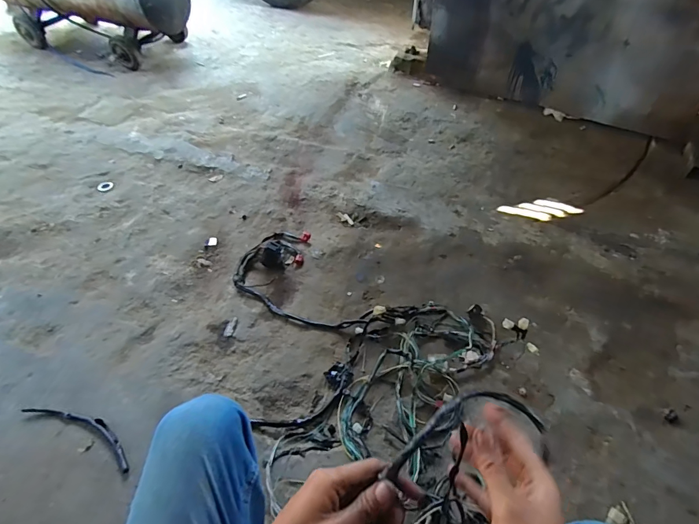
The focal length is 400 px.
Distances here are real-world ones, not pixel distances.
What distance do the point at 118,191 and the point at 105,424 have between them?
810 mm

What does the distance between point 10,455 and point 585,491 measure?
1098mm

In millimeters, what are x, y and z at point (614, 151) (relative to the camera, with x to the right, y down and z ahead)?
(1030, -428, 1441)

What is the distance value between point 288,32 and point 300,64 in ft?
1.42

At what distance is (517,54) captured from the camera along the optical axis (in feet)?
4.95

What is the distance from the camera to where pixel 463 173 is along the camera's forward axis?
4.493 feet

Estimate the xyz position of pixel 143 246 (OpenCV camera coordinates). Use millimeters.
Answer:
(-588, -44, 1207)

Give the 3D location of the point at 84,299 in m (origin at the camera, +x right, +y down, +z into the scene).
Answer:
(-0.668, 0.095, 1.082)

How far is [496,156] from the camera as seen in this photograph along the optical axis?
4.724ft

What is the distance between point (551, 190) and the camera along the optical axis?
1.29 metres

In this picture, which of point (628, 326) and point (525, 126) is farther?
point (525, 126)

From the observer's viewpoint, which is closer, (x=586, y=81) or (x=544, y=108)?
(x=586, y=81)

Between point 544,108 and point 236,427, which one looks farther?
point 544,108

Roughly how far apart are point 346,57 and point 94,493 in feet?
6.56

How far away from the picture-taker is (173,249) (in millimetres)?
1214

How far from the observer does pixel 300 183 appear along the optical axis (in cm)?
139.4

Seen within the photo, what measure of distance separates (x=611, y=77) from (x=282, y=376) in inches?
60.77

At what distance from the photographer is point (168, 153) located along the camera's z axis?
1504mm

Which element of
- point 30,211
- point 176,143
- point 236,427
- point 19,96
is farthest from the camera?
point 19,96

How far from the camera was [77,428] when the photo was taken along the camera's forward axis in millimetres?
845

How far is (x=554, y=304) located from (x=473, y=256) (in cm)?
25.5

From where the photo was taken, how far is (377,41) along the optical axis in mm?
2208

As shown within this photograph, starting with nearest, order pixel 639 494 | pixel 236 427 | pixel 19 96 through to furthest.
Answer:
pixel 236 427 → pixel 639 494 → pixel 19 96
